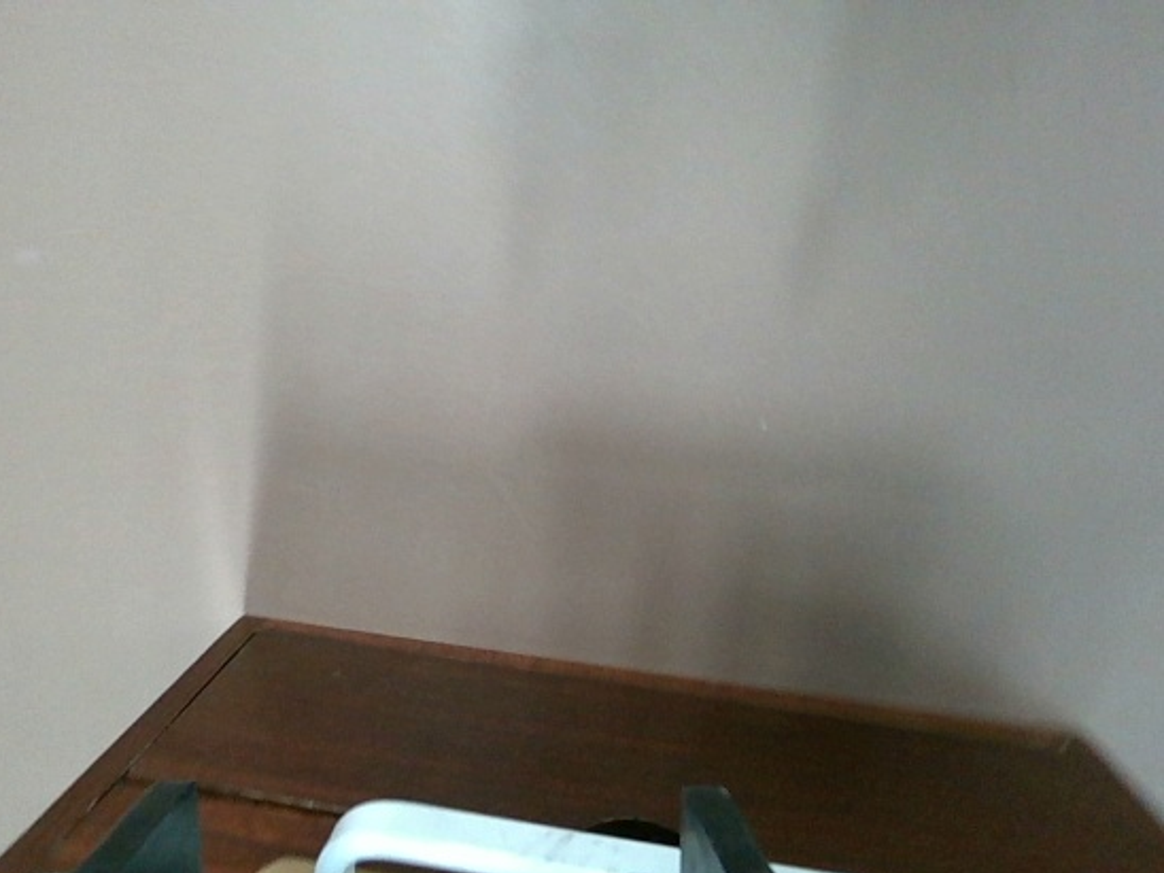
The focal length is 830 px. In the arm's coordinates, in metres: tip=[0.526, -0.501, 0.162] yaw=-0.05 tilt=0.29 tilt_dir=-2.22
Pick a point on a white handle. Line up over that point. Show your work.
White handle: pixel (430, 837)
Spot straight below the gripper: (536, 536)
Gap right in the image ≈ -0.008 m
Gap up in the image ≈ -0.020 m
Image right, in the arm's axes = (cos(yaw), sin(yaw)) = (cos(-0.05), sin(-0.05)) = (0.999, -0.050)
Image up, in the arm's axes = (-sin(yaw), cos(yaw)) = (0.050, 0.999)
Move = gap right × image right + gap up × image up = -0.008 × (0.999, -0.050) + (-0.020) × (0.050, 0.999) = (-0.009, -0.020) m
Target = tip + move = (0.526, -0.501) + (-0.009, -0.020) = (0.517, -0.521) m
Distance to move = √((-0.009)² + (-0.020)²) = 0.022 m
Lined up before the move (within 0.02 m)? 0.022 ≥ 0.02, so no
